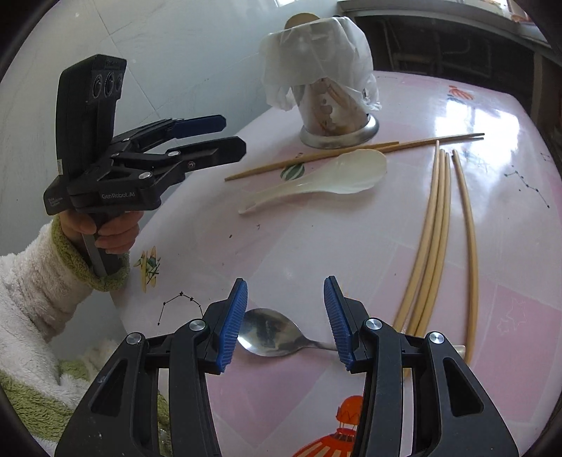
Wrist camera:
Which object, the spot at pixel (275, 82) or the spot at pixel (217, 148), has more distance to the camera? Answer: the spot at pixel (275, 82)
am i right that the spot at pixel (406, 377) is further from camera than the spot at pixel (396, 294)
Write 1 for yes and 0 for no. Answer: 0
Report the depth value at the spot at pixel (214, 86). (Unit: millimeters) Answer: ~519 mm
The spot at pixel (162, 117) is how far from the camera (millimeters)? Answer: ~457 mm
The spot at pixel (431, 239) is how far from the camera (millimeters)? Answer: ~147 mm
How far is the spot at pixel (214, 86) away from the spot at pixel (396, 294) (millimeters)? Answer: ~683 mm
